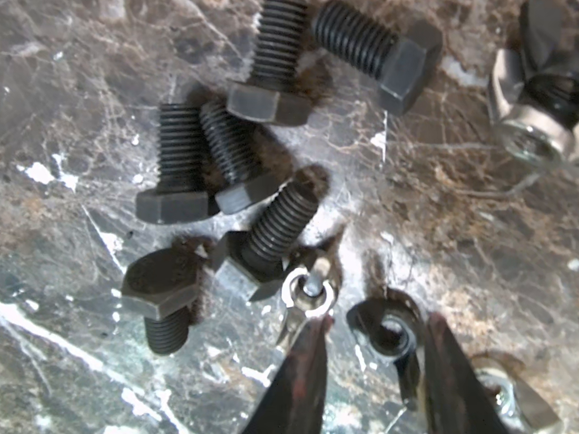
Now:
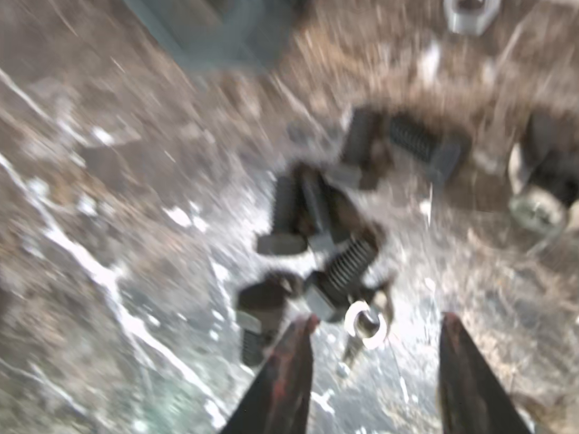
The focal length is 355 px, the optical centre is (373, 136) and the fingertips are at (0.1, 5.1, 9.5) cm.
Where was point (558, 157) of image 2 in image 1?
[563, 61]
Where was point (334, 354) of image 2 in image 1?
[271, 326]
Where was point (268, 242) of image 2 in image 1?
[154, 203]
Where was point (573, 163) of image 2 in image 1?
out of view
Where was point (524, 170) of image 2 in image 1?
[514, 84]
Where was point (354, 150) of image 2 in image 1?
[272, 67]
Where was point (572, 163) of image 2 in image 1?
out of view
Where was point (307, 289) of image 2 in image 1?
[222, 261]
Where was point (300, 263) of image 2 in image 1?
[214, 223]
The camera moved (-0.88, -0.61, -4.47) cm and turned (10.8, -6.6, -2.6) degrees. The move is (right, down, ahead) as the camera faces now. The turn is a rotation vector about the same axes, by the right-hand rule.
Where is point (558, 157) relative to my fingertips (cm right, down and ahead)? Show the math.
In image 1: (563, 61)
Lens distortion: small
Corrected for the turn = (563, 61) rotated by (-10.8, 6.6, 2.6) degrees = (617, 136)
Shift in x = 617 - 558 = 59 px
Pixels from centre = 617 - 373 = 244 px
Depth = (focal length * move right - pixels from centre * move ahead) / shift = (355 * (-0.88) - 244 * (-4.47)) / 59 = (-312.4 - (-1090.68)) / 59 = 778.28 / 59 = 13.2 cm
Right of the camera = (x - centre x) * depth / focal length = (558 - 373) * 13.2 / 355 = 6.9 cm
Down from the camera = (y - centre y) * depth / focal length = (157 - 136) * 13.2 / 355 = 0.8 cm
From the fingertips = (right, down, depth) - fingertips = (6.9, 0.8, 13.2) - (0.1, 5.1, 9.5) = (6.8, -4.3, 3.7) cm
If I closed now, would that point be between the fingertips? no
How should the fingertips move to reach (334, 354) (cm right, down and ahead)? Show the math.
In image 1: (271, 326)
Lens distortion: small
Corrected for the turn = (271, 326) rotated by (-10.8, 6.6, 2.6) degrees = (293, 411)
Shift in y = 411 - 354 = 57 px
Pixels from centre = 411 - 136 = 275 px
Depth = (focal length * move down - pixels from centre * move ahead) / shift = (355 * (-0.61) - 275 * (-4.47)) / 57 = (-216.55 - (-1229.25)) / 57 = 1012.7 / 57 = 17.8 cm
Right of the camera: about -2.0 cm
Down from the camera: about 10.3 cm
From the fingertips = (right, down, depth) - fingertips = (-2.0, 10.3, 17.8) - (0.1, 5.1, 9.5) = (-2.1, 5.2, 8.3) cm
If I closed now, would that point be between the fingertips? no
